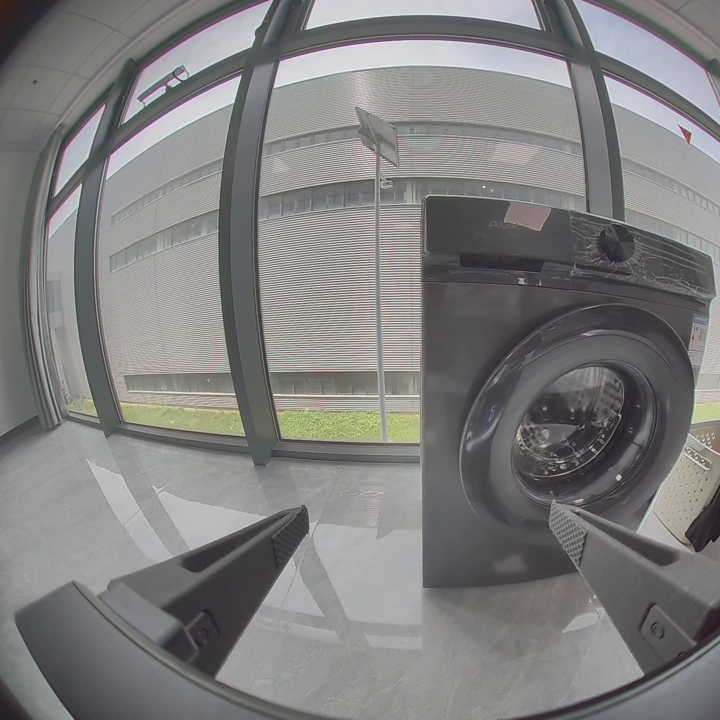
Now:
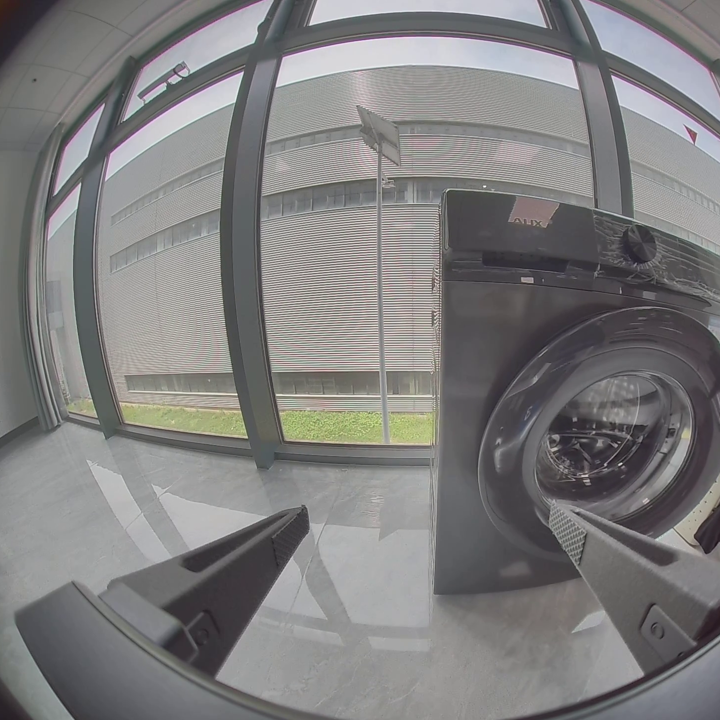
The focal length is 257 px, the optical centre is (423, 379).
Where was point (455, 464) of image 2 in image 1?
[439, 457]
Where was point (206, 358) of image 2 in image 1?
[205, 358]
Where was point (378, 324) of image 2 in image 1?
[376, 324]
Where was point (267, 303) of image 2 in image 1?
[266, 304]
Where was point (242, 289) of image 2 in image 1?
[241, 290]
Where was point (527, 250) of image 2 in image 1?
[503, 252]
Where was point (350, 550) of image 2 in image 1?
[343, 544]
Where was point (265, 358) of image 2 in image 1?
[262, 357]
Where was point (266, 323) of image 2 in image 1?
[264, 323]
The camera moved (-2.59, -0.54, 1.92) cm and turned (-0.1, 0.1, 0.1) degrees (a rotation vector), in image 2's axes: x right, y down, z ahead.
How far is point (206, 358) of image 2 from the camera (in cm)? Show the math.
In image 1: (205, 358)
Lens distortion: too large to triangulate
Depth by eye ≈ 101.7 cm
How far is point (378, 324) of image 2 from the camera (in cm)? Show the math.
In image 1: (376, 324)
Lens distortion: small
Without the rotation = (376, 324) rotated by (0.1, -0.1, -0.1) degrees = (375, 324)
Parallax in x = 375 - 378 = -3 px, too small to triangulate
Depth by eye ≈ 98.6 cm
